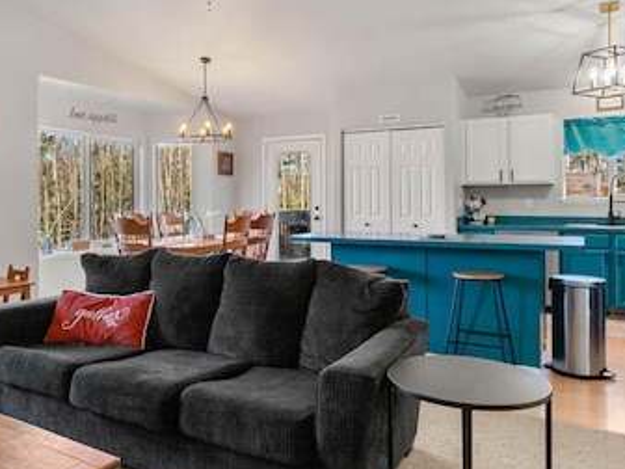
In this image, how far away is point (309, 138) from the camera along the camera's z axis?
765 centimetres

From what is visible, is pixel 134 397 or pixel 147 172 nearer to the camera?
pixel 134 397

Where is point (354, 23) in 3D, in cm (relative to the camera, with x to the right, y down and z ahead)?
(38, -200, 530)

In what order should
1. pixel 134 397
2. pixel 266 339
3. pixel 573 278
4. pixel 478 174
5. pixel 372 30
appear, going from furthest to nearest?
pixel 478 174 → pixel 372 30 → pixel 573 278 → pixel 266 339 → pixel 134 397

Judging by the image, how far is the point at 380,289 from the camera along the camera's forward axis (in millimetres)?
2548

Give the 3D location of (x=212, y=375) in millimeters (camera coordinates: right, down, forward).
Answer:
(-438, 601, 2446)

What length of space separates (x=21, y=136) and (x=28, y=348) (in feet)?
9.88

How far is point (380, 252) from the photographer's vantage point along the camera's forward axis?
14.7ft

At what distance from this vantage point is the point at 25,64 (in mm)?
4978

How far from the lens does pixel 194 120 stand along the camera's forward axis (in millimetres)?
7451

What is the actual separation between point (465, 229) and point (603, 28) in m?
2.47

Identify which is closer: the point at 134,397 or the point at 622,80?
the point at 134,397

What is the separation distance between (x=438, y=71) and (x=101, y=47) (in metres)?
3.67

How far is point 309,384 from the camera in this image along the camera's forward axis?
7.84ft

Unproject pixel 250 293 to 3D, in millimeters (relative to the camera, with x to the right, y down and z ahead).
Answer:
(-318, 284, 2798)

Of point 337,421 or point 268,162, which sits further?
point 268,162

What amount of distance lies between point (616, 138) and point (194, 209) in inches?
205

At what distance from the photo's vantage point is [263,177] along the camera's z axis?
796 cm

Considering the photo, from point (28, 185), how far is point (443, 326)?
154 inches

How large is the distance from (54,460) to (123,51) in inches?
202

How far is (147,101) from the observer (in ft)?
21.7

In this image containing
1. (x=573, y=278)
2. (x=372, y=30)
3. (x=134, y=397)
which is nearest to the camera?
(x=134, y=397)

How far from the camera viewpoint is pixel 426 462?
8.97 ft
